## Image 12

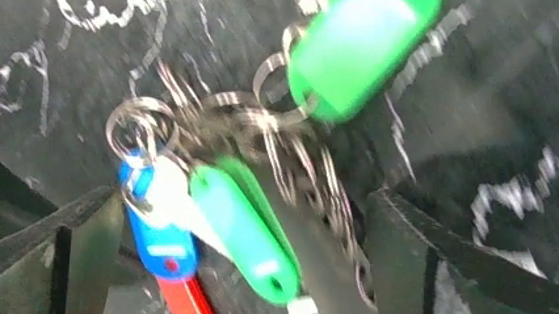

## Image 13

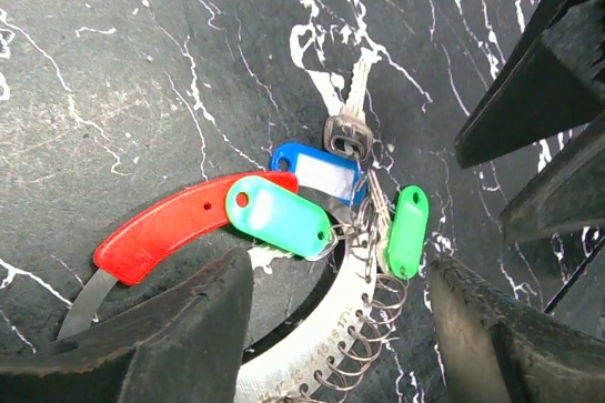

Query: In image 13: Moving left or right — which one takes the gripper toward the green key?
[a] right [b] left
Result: [b]
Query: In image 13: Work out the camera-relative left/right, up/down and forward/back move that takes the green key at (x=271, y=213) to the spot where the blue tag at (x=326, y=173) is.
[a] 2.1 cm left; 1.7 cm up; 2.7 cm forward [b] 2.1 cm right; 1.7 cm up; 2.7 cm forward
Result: [b]
